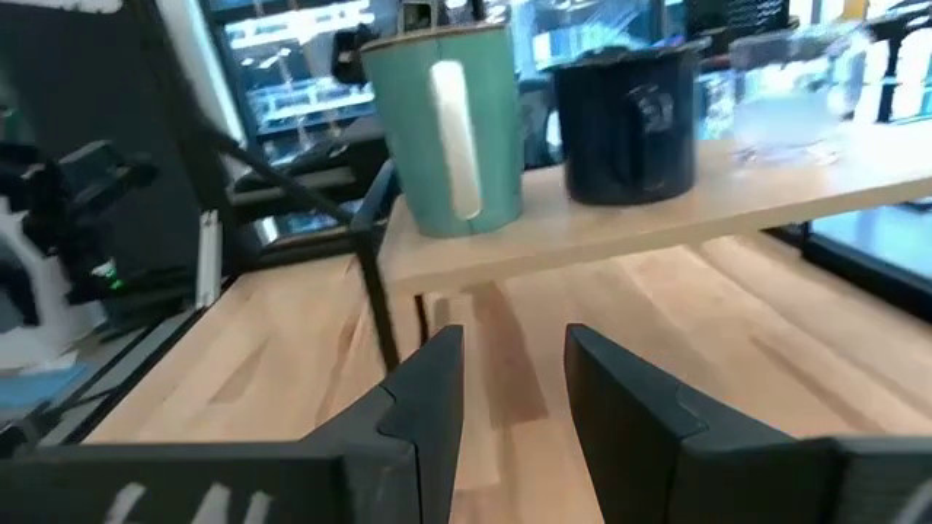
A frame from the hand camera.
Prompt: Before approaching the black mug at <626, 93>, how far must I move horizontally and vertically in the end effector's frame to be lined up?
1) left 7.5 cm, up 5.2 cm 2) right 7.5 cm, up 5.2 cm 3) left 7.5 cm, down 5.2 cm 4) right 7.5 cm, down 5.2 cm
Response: 2

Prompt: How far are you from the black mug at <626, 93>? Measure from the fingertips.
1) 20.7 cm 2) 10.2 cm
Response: 1

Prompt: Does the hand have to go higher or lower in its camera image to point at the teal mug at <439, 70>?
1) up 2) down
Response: 1

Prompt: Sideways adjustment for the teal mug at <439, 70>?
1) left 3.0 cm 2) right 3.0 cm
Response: 1

